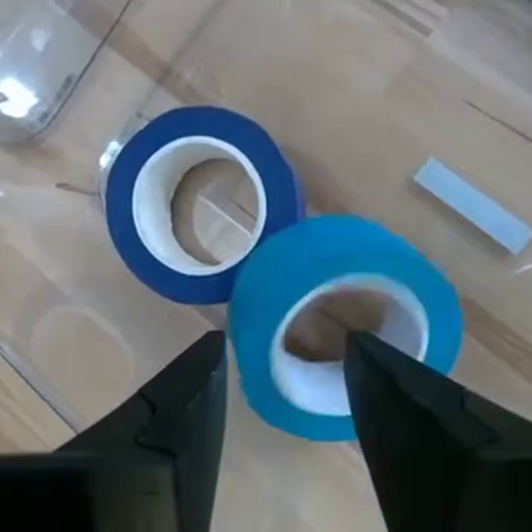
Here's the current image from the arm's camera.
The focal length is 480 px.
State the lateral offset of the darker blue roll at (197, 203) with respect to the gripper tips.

Left by 2.8 cm.

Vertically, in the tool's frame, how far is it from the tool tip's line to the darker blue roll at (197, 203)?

Up by 1.6 cm.

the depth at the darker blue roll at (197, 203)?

17.6 cm.

